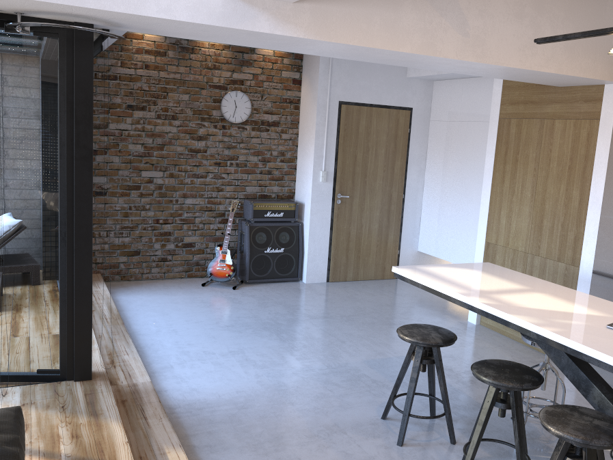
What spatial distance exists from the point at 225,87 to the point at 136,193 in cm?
154

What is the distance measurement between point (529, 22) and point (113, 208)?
178 inches

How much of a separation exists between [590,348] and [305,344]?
281cm

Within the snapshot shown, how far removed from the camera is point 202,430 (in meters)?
3.53

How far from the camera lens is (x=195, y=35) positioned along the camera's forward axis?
3481mm

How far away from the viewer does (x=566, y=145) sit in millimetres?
4879

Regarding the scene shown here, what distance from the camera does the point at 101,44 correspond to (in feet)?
11.5

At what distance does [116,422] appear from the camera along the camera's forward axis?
3154 millimetres

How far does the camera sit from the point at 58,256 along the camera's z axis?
11.6ft

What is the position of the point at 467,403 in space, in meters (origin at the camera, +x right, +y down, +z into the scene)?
(1.10, 1.18, 4.10)

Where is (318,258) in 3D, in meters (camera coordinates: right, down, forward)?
(0.15, 0.34, 7.14)

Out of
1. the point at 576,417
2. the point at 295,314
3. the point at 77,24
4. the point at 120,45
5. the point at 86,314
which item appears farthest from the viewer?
the point at 120,45

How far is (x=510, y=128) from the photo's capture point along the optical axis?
545 cm

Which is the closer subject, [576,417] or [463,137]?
[576,417]

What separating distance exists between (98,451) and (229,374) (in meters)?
1.55

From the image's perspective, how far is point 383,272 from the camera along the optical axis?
754 cm

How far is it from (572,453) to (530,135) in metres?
3.32

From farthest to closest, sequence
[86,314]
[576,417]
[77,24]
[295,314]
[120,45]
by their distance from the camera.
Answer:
[120,45] → [295,314] → [86,314] → [77,24] → [576,417]

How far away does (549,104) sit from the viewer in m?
5.03

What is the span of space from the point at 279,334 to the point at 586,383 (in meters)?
2.78

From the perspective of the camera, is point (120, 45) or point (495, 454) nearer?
point (495, 454)

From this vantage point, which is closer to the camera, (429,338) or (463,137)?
(429,338)

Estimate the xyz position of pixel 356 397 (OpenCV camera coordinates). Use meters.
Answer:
(0.34, 1.13, 4.09)
